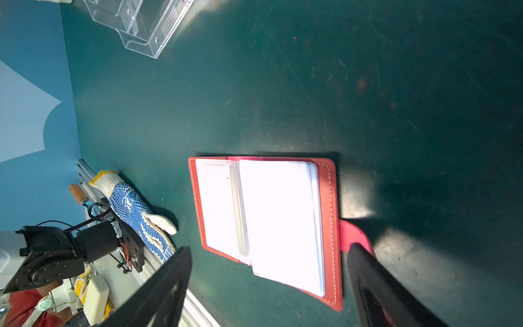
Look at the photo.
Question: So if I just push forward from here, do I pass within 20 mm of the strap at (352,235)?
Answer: nope

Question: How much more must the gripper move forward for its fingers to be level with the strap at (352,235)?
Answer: Moving straight along its axis, the tool tip reaches the level of the strap at (352,235) after 2.5 cm.

